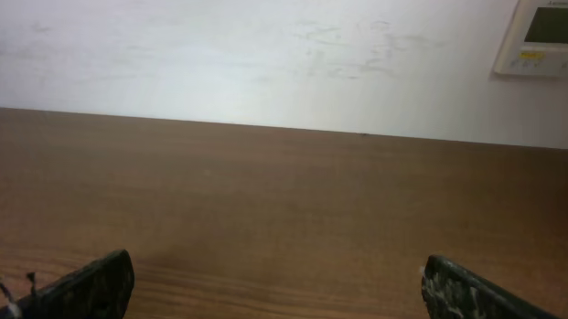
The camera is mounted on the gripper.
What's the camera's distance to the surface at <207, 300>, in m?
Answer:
0.273
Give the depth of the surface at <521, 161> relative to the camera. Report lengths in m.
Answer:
0.552
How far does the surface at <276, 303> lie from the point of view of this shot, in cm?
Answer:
27.5
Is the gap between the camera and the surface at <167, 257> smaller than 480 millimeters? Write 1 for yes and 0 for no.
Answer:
1
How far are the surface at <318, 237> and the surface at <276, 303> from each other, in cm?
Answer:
10.0
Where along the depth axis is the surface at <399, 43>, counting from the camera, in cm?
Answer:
54.2
